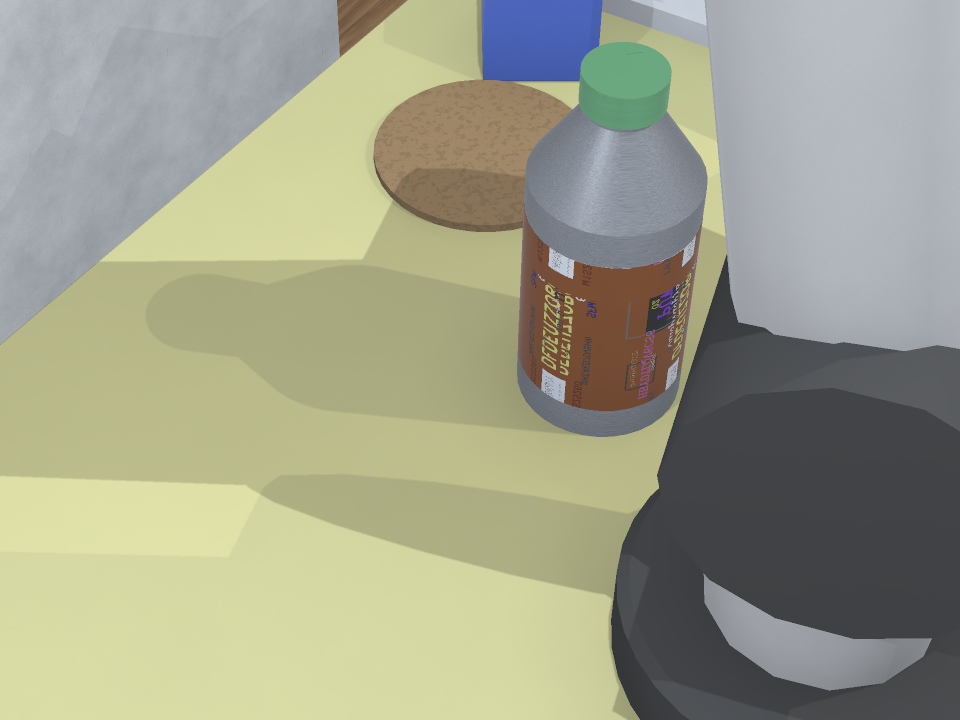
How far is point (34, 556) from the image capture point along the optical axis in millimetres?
646

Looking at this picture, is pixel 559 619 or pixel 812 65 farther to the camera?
pixel 559 619

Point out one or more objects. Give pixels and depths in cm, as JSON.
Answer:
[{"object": "coaster", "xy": [464, 152], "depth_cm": 79.0}]

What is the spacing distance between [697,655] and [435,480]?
13.5cm

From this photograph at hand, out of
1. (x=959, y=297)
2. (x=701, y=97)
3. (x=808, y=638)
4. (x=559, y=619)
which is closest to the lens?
(x=959, y=297)

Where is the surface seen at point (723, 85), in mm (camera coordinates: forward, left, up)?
(436, -58, 66)

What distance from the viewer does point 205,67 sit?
4.282 ft

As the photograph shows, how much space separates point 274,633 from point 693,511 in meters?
0.186

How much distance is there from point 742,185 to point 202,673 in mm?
271

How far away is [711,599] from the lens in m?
0.587

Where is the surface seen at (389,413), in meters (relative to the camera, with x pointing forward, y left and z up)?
(0.693, 0.034, -0.020)

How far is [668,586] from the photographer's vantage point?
59.8cm

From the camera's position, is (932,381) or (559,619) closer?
(932,381)

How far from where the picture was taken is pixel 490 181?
2.551ft

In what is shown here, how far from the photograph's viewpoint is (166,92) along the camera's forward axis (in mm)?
1278

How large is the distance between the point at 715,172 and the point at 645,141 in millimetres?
192

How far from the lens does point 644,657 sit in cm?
58.1

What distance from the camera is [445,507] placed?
66.3 centimetres
